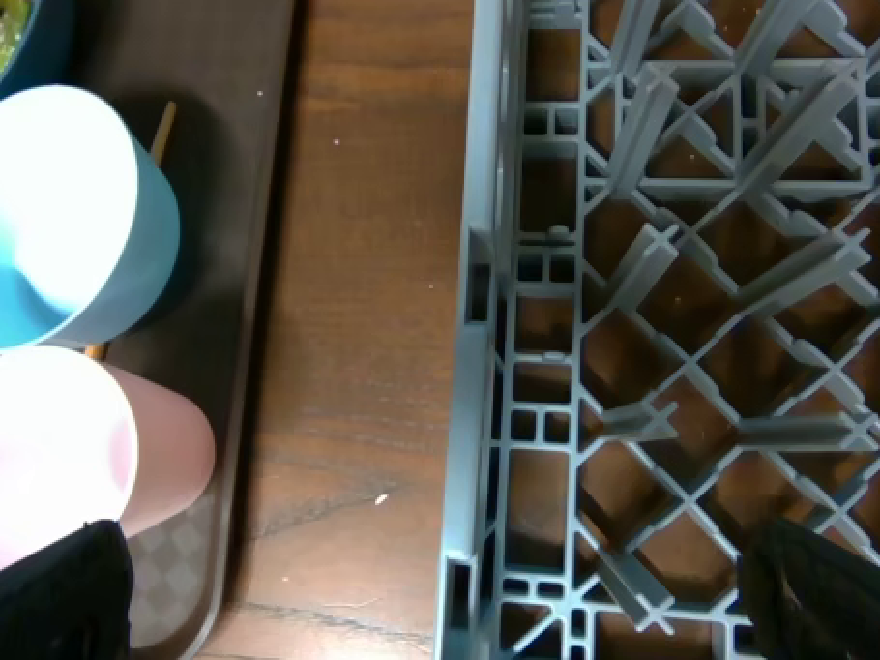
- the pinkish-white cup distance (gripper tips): 0.220 metres.
